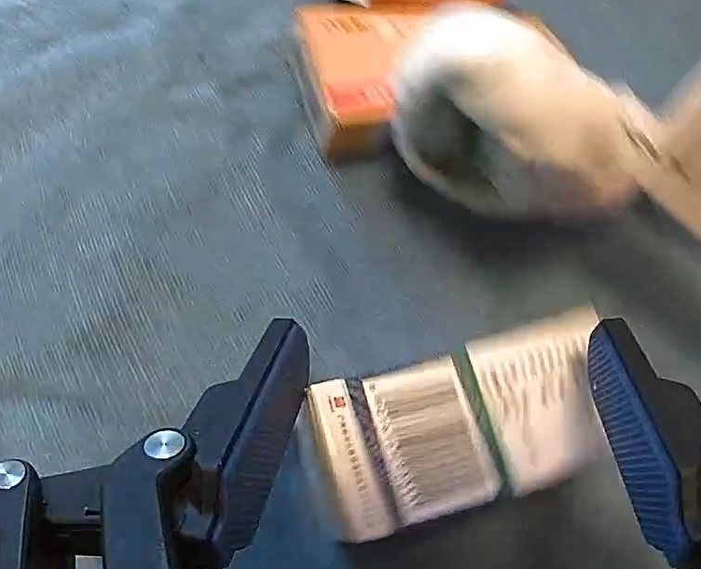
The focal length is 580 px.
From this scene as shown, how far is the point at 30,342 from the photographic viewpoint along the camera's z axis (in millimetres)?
140

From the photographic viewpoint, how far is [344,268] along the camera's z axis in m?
0.169

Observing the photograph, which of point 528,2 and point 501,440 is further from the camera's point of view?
point 528,2

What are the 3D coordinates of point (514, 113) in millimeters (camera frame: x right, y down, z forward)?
(37, -38, 121)

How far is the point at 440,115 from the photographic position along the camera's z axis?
13.7cm

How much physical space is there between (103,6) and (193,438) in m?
0.179

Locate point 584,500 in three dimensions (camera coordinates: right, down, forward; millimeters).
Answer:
(66, 67, 152)

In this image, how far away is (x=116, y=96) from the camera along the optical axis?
0.576ft

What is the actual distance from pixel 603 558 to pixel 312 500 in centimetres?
8.6

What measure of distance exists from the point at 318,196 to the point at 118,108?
74 mm

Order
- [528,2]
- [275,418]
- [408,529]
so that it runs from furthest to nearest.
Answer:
[528,2], [408,529], [275,418]

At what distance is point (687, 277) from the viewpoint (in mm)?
195

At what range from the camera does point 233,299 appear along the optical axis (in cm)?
15.8

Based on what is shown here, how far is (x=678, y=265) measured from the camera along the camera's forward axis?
19.6 cm

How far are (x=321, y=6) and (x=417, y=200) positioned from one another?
96 mm

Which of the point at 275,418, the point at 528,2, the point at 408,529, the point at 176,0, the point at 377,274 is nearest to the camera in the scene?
the point at 275,418

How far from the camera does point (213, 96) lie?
184mm

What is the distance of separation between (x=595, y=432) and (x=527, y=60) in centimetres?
9.0

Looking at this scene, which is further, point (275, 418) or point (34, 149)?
point (34, 149)

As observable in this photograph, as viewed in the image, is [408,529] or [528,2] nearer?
[408,529]

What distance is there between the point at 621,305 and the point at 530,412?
85 mm

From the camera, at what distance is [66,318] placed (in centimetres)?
14.5

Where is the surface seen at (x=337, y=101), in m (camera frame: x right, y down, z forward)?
(-0.005, -0.054, 0.165)
